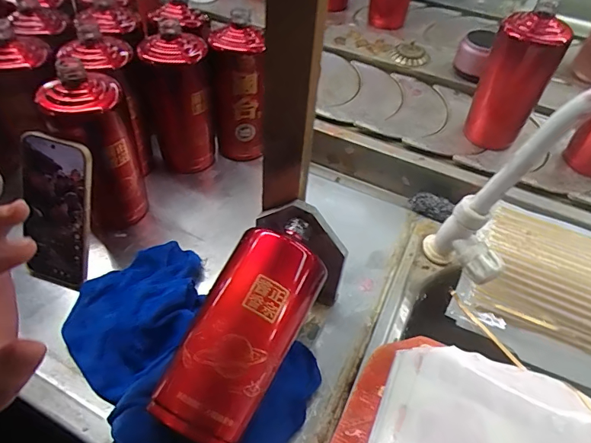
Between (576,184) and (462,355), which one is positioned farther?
(576,184)

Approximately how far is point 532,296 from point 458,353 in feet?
0.496

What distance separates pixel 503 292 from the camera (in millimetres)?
514

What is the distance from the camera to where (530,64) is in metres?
0.536

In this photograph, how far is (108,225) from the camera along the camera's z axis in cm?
50.9

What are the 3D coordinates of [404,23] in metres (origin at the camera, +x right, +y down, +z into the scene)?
(0.221, -0.402, 0.861)

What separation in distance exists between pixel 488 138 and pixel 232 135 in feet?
1.226

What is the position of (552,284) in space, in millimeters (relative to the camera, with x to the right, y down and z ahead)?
(317, 77, 524)

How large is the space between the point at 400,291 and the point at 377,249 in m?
0.065

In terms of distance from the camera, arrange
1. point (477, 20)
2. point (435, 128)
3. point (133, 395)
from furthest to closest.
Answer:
1. point (477, 20)
2. point (435, 128)
3. point (133, 395)

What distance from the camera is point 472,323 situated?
0.512 meters

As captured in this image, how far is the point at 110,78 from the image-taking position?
1.480 ft

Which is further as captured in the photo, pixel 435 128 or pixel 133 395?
pixel 435 128

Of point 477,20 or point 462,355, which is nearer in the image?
point 462,355

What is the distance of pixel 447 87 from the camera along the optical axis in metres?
0.730

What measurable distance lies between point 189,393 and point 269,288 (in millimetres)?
95

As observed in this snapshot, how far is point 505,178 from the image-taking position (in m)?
0.413

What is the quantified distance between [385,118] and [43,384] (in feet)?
1.846

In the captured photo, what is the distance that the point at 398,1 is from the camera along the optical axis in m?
0.817

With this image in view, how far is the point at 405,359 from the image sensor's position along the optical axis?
429 millimetres

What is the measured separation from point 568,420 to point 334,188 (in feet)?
1.232

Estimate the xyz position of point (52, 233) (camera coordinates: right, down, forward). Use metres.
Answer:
(-0.248, 0.012, 0.433)

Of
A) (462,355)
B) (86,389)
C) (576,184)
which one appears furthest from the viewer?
(576,184)
